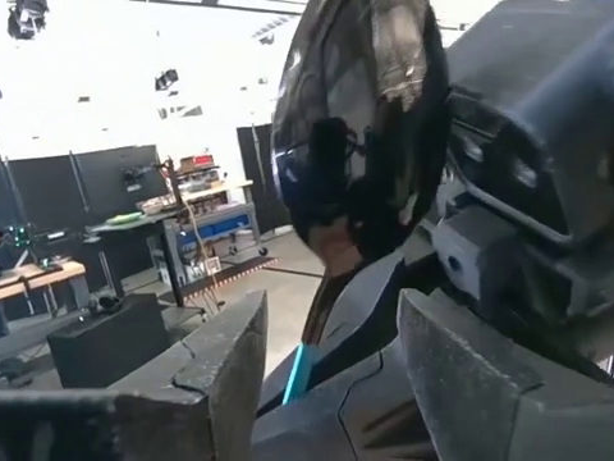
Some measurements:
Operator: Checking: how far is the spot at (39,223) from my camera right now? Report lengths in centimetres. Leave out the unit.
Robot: 315.0
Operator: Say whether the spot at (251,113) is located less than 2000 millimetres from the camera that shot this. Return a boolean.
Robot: False
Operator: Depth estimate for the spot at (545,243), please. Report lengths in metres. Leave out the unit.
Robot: 0.107
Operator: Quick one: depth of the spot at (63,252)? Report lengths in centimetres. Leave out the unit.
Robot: 303.3
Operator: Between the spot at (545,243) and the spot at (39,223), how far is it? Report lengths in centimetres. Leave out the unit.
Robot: 372.7
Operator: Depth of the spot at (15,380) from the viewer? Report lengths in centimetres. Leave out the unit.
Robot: 264.7
